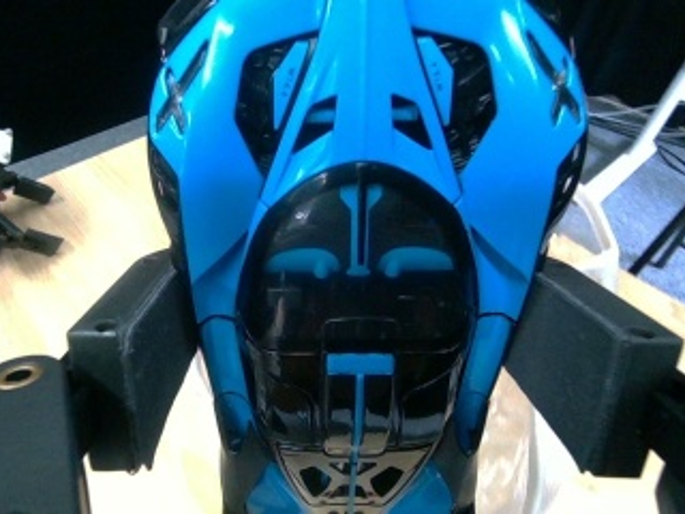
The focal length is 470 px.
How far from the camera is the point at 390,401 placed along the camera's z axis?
0.084 metres

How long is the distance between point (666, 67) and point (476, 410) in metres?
2.413

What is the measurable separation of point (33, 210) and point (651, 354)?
634 millimetres

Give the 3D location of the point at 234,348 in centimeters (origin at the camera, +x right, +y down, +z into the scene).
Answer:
(-1.9, 1.6, 8.2)

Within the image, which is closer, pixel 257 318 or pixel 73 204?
pixel 257 318

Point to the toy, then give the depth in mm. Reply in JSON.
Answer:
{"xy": [360, 204], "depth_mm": 72}

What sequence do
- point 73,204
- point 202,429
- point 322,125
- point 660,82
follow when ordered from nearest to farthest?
1. point 322,125
2. point 202,429
3. point 73,204
4. point 660,82

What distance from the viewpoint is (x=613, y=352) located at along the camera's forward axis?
7.2cm

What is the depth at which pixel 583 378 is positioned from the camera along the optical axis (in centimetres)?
7.8

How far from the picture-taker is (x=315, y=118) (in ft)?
0.224

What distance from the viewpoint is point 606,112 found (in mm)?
2135

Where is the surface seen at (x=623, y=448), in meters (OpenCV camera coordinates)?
(0.043, 0.030, 0.076)

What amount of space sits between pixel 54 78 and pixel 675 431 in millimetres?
1181

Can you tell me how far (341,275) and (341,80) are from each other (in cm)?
3.0

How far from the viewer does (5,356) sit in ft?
1.327

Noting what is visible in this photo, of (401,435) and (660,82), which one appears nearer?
(401,435)

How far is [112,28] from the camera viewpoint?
0.987 meters

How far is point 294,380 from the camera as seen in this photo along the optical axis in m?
0.082
